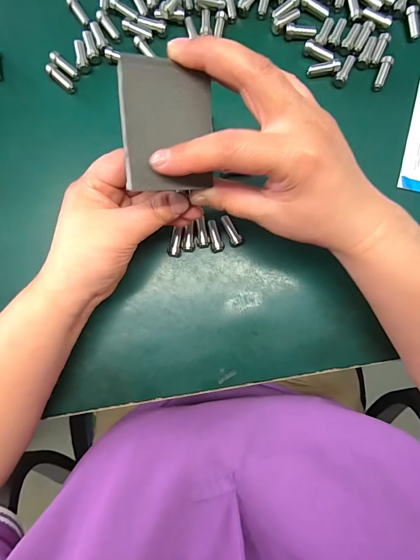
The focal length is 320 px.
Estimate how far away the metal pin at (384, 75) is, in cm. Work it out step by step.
Opposite edges: (390, 55), (375, 91)
True size ≈ 3.4 cm
Apparent size = √((390 − 375)² + (91 − 55)²) = 39 px
Distance = focal length × true size ÷ apparent size = 320 × 3.4 ÷ 39 = 27.9 cm
